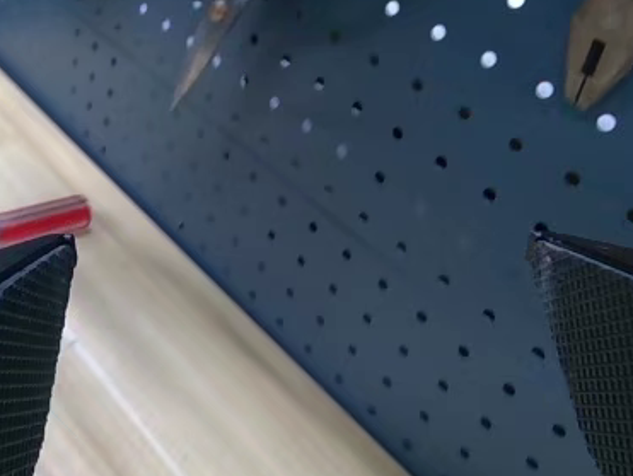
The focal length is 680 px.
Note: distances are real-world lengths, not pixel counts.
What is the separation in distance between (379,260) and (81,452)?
0.171 meters

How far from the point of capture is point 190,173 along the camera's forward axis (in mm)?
427

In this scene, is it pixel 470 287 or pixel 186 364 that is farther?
pixel 186 364

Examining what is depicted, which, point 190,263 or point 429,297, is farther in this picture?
point 190,263

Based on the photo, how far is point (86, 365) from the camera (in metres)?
0.355

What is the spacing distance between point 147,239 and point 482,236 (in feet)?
0.779

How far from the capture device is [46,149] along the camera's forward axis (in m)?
0.487

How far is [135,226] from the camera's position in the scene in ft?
1.482

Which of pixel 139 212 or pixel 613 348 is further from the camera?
pixel 139 212

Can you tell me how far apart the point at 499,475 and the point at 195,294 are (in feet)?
0.649

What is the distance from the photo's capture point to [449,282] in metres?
0.315

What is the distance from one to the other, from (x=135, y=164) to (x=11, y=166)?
92mm

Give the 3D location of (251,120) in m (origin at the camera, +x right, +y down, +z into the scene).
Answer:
(-0.036, -0.065, 0.369)

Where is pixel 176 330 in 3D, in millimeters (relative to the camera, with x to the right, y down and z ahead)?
(-83, 54, 394)

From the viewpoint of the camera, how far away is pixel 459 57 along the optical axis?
26.9 cm

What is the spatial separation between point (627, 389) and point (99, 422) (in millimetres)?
295

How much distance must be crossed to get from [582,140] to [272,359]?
8.69 inches

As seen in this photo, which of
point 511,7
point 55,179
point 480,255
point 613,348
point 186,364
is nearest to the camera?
point 613,348

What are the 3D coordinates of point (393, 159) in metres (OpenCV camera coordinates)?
(0.034, -0.036, 0.310)

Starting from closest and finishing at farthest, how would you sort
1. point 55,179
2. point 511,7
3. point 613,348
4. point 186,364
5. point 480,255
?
point 613,348 → point 511,7 → point 480,255 → point 186,364 → point 55,179

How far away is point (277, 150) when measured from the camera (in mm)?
363

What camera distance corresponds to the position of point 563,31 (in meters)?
0.240

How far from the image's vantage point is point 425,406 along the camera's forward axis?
0.349m
